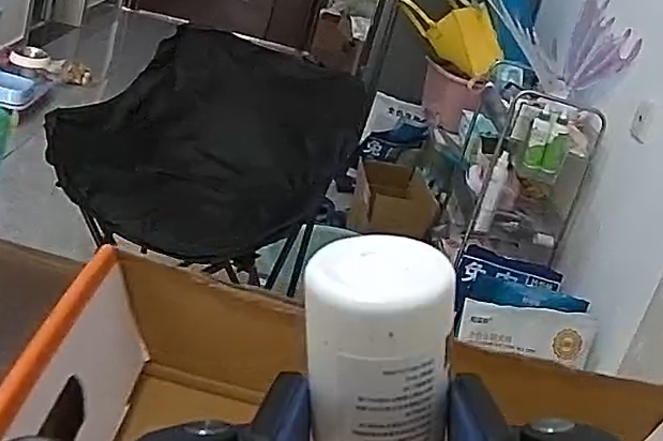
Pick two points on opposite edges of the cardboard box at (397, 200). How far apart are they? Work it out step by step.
Actual span ≈ 23.8 cm
Edges: (355, 195), (438, 206)
Apparent span = sqrt((438 - 355)^2 + (206 - 195)^2) = 84 px
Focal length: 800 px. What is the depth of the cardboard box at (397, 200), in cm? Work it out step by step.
Depth = focal length * actual span / apparent span = 800 * 23.8 / 84 = 226.7 cm
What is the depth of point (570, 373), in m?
0.40
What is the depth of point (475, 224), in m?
1.96
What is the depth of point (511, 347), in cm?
160.5
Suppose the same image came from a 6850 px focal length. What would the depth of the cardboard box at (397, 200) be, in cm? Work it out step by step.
Depth = focal length * actual span / apparent span = 6850 * 23.8 / 84 = 1940.8 cm
